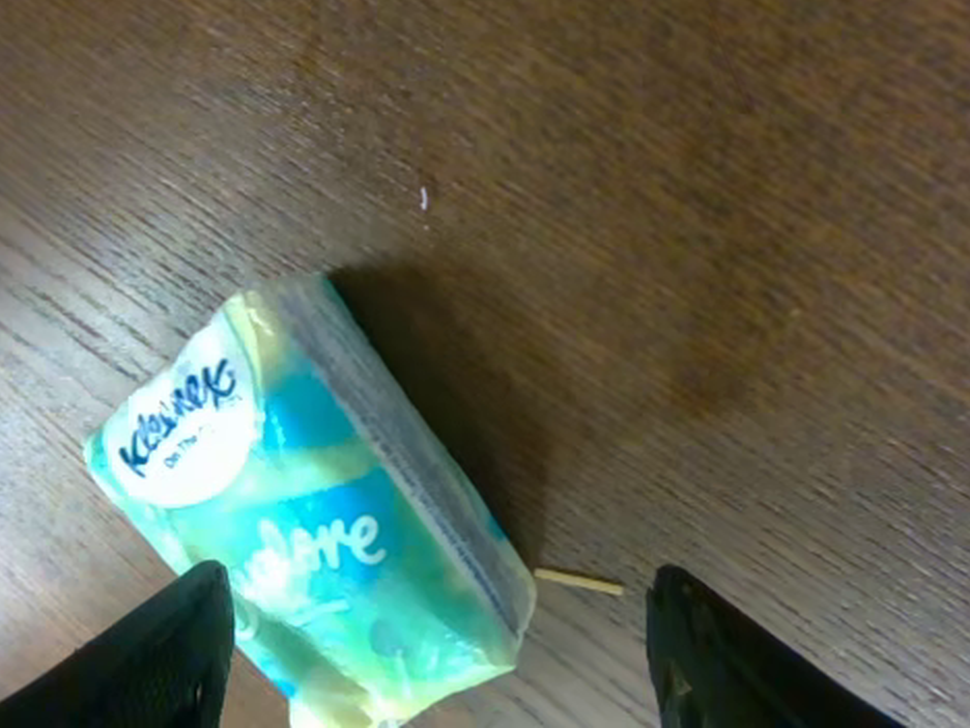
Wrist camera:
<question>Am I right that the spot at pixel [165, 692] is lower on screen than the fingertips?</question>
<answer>yes</answer>
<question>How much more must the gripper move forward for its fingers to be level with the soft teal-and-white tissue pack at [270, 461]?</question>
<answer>15 mm</answer>
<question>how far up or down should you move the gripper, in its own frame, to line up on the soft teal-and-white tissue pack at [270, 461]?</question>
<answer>up: 13 mm</answer>
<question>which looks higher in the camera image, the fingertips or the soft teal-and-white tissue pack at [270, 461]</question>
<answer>the soft teal-and-white tissue pack at [270, 461]</answer>
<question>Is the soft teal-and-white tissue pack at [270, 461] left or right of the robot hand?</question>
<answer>left</answer>
